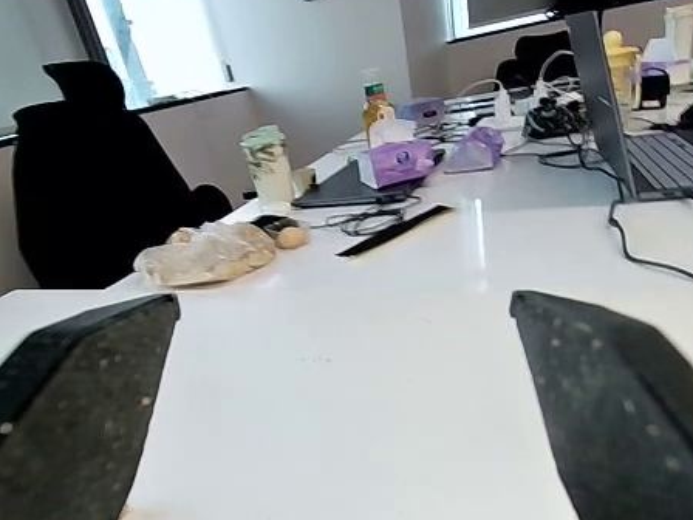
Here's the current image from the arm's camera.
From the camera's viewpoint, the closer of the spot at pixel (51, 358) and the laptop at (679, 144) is the spot at pixel (51, 358).
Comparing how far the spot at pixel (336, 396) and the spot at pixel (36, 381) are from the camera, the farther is the spot at pixel (336, 396).
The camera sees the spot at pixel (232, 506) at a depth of 0.272 metres.
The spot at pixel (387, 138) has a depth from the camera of 0.845 metres.
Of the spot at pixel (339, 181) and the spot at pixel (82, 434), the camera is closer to the spot at pixel (82, 434).
